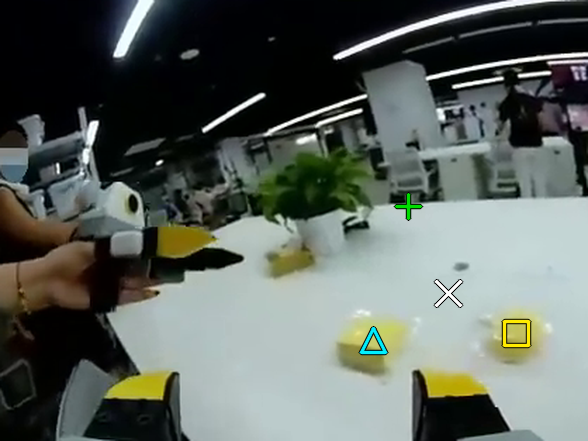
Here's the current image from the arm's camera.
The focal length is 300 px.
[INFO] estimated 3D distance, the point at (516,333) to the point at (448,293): 0.22 m
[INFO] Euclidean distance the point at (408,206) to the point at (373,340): 0.95 m
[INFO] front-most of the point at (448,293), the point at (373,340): the point at (373,340)
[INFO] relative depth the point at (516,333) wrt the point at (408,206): -0.94 m
